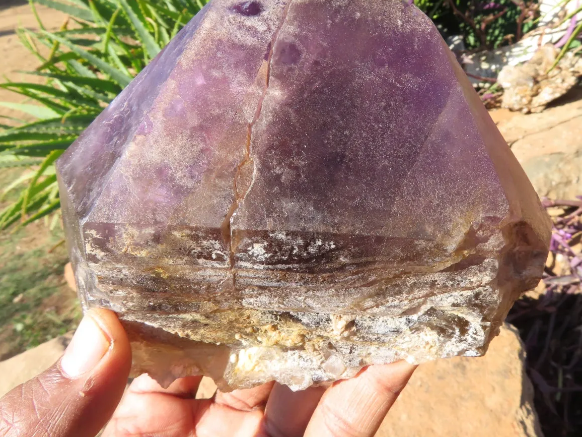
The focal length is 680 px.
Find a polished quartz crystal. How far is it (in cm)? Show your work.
Position in the image: (301, 195)
Opposite edges: (64, 199), (531, 192)
Span in the image = sqrt((531 - 64)^2 + (199 - 192)^2) = 467 px
Physical span: about 14.0 cm
Distance from the camera = focal length * physical span / span in the image = 680 * 14.0 / 467 = 20.4 cm
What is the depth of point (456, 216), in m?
0.198
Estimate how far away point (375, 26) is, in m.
0.213
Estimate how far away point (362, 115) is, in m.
0.200
